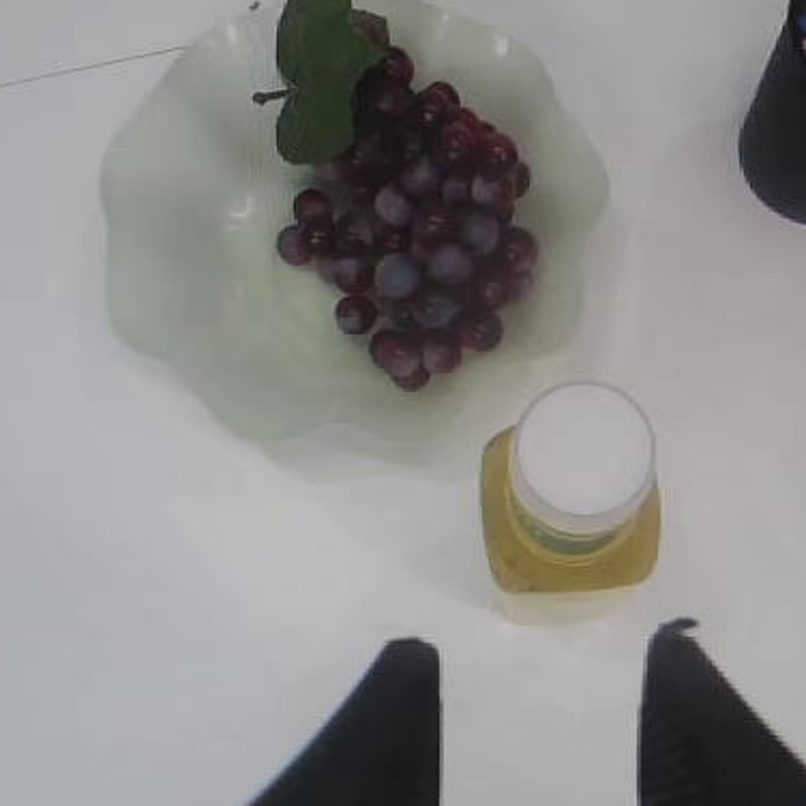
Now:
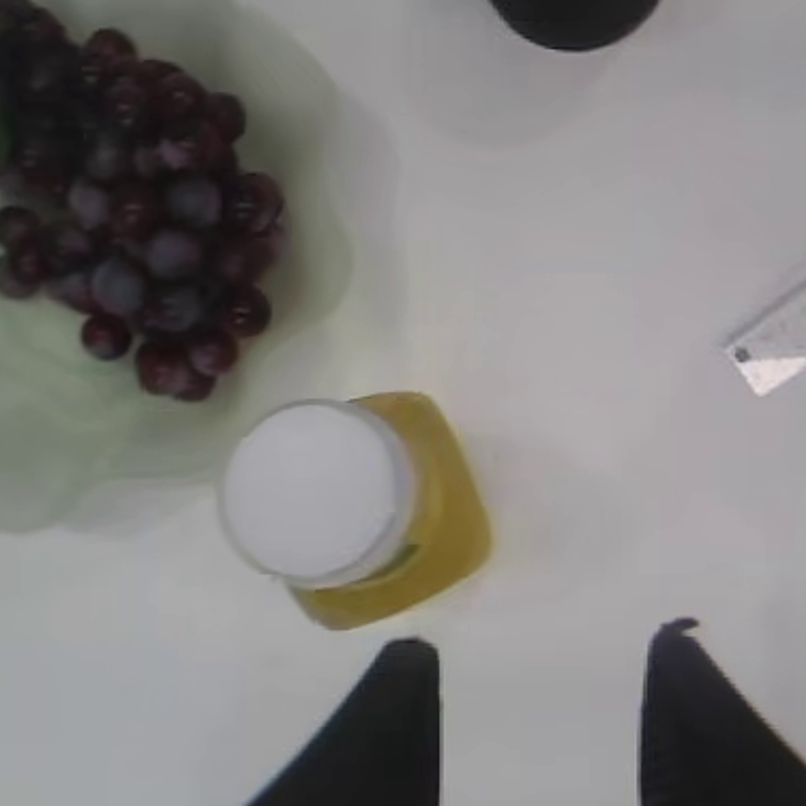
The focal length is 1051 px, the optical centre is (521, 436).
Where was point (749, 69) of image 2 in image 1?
out of view
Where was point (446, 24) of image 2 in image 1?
[701, 167]
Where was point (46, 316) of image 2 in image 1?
[309, 284]
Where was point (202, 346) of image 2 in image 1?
[436, 346]
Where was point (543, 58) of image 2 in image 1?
[772, 221]
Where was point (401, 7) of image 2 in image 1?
[669, 143]
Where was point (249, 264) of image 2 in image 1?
[500, 295]
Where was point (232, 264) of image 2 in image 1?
[489, 290]
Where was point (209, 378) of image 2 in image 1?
[428, 374]
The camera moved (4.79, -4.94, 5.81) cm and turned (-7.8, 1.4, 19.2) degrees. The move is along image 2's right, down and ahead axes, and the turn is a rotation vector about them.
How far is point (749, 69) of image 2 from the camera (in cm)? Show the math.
Match in image 1: out of view, so can't triangulate
Depth ≈ 44.1 cm
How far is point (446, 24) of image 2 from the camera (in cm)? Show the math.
Match in image 1: (701, 167)
Lens distortion: small
With the camera's turn undone = (701, 167) rotated by (7.8, -1.4, -19.2) degrees = (556, -31)
Parallax in x = 556 - 446 = 110 px
Pixels from centre = 556 - 521 = 35 px
Depth = (focal length × move right - pixels from centre × move ahead) / parallax = (1051 × 4.79 - 35 × 5.81) / 110 = (5034.29 - 203.35) / 110 = 4830.94 / 110 = 43.9 cm
